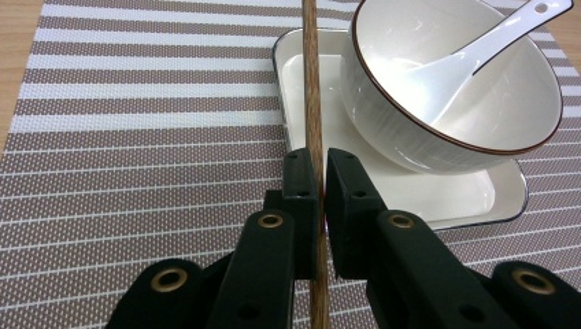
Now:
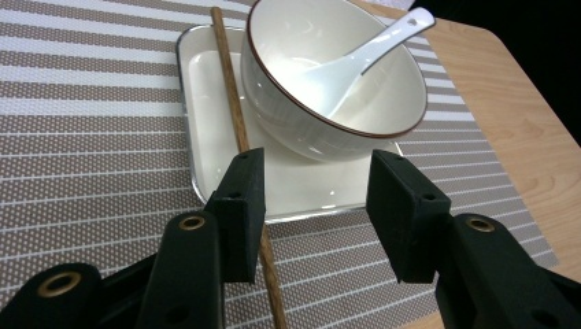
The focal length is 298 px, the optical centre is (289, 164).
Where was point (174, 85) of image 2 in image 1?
[270, 92]
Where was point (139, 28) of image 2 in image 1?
[234, 36]
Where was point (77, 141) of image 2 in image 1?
[187, 152]
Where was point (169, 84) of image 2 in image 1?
[264, 91]
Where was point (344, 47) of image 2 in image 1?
[454, 44]
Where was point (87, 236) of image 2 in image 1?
[200, 244]
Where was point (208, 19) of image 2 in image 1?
[298, 21]
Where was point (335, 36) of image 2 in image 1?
[441, 32]
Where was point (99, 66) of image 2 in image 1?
[202, 77]
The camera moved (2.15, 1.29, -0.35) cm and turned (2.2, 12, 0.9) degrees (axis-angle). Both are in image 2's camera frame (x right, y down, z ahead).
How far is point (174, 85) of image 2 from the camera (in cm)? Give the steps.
Match in image 1: (270, 92)
Lens distortion: small
Without the rotation = (270, 92) rotated by (-2.2, -12, -0.9) degrees = (205, 102)
Parallax in x = 205 − 174 = 31 px
Pixels from centre = 205 − 289 = -84 px
Depth = (focal length × move right − pixels from centre × move ahead) / parallax = (298 × 2.15 − (-84) × (-0.35)) / 31 = (640.7 − 29.4) / 31 = 611.3 / 31 = 19.7 cm
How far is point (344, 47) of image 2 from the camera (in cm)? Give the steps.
Match in image 1: (454, 44)
Lens distortion: small
Without the rotation = (454, 44) rotated by (-2.2, -12, -0.9) degrees = (377, 65)
Parallax in x = 377 − 344 = 33 px
Pixels from centre = 377 − 289 = 88 px
Depth = (focal length × move right − pixels from centre × move ahead) / parallax = (298 × 2.15 − 88 × (-0.35)) / 33 = (640.7 − (-30.8)) / 33 = 671.5 / 33 = 20.3 cm
